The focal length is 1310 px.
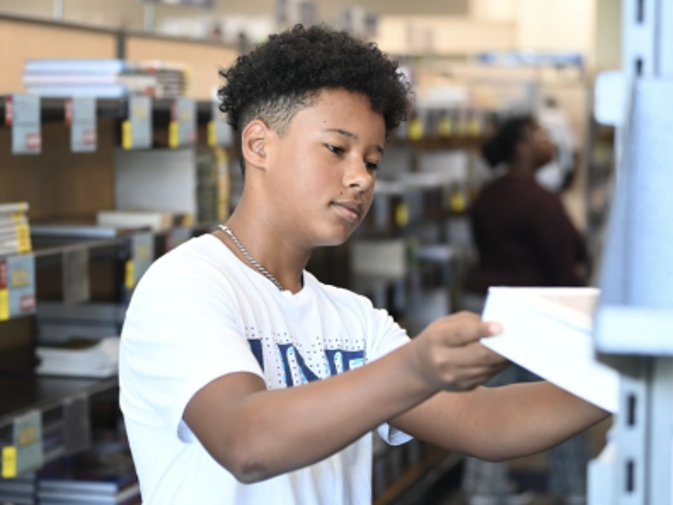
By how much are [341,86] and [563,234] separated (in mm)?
4332

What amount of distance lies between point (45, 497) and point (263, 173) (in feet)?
7.51

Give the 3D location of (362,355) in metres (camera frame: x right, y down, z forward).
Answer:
(0.04, 0.14, 1.81)

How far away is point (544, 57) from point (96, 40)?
5.32m

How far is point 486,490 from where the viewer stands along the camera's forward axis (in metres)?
6.25

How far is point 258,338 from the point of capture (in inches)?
64.0

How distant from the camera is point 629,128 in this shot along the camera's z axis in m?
1.05

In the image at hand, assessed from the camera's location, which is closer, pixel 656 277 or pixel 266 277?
pixel 656 277

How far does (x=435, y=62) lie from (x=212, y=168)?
6.00 metres

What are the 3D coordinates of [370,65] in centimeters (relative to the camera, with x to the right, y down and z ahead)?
(5, -25, 175)

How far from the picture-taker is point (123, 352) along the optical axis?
163 centimetres

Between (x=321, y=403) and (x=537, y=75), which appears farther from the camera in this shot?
(x=537, y=75)

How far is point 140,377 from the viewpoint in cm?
153

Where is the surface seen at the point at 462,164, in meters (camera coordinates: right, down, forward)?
(0.73, -0.51, 7.64)

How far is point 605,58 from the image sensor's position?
14.5 metres

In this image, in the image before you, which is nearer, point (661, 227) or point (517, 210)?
point (661, 227)

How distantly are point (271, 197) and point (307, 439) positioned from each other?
0.54m

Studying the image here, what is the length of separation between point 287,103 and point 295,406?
22.7 inches

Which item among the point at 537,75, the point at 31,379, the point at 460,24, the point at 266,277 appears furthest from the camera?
the point at 460,24

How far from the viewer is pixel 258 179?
69.2 inches

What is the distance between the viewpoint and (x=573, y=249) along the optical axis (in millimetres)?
5985

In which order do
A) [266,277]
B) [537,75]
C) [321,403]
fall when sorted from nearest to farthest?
1. [321,403]
2. [266,277]
3. [537,75]

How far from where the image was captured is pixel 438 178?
7.15 meters
